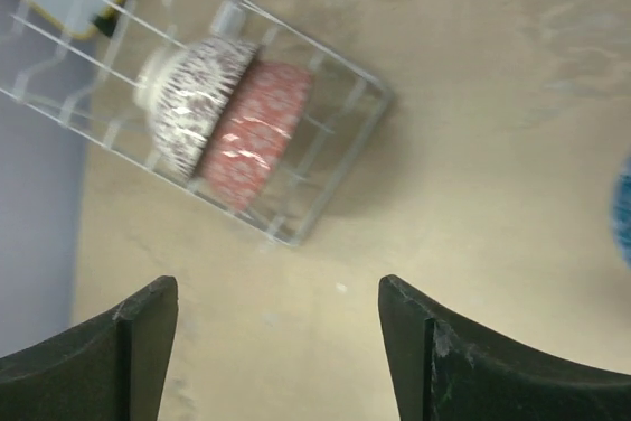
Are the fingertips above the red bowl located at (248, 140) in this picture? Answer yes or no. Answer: No.
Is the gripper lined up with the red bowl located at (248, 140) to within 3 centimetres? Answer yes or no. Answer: No
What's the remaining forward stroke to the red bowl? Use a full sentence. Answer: Along the gripper's pointing direction, the red bowl lies ahead of the fingertips by 13.9 centimetres.
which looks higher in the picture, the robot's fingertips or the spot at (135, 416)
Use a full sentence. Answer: The robot's fingertips are higher in the picture.
